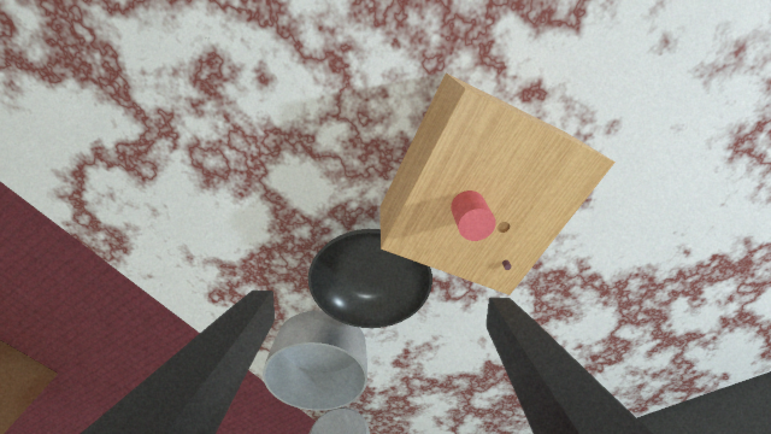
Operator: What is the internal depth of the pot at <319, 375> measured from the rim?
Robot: 2.0 inches
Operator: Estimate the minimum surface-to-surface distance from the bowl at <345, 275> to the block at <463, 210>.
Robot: 0.3 inches
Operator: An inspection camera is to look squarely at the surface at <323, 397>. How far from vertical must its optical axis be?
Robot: 88 degrees
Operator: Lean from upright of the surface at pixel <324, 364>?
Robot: 90 degrees
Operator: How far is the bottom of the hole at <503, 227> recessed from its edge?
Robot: 0.2 inches
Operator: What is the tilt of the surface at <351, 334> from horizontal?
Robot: 85 degrees
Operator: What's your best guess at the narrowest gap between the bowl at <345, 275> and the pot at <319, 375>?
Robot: 0.6 inches
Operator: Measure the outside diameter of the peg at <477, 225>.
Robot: 1.0 inches
